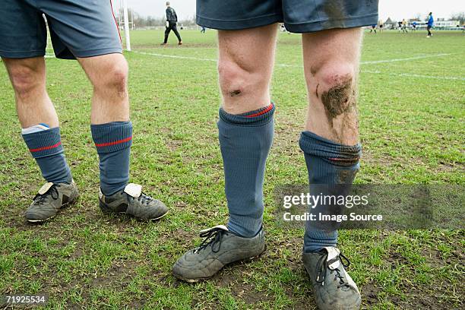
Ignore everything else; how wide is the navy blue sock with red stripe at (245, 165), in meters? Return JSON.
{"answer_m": 0.115}
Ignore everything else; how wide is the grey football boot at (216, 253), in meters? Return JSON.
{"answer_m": 0.115}
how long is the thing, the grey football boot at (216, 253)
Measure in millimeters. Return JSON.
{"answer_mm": 280}
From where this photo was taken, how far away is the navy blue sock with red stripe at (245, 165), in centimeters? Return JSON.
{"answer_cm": 171.9}
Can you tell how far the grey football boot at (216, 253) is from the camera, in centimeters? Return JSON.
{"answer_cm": 175.2}
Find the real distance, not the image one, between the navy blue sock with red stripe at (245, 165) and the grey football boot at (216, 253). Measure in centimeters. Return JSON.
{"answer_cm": 26.4}
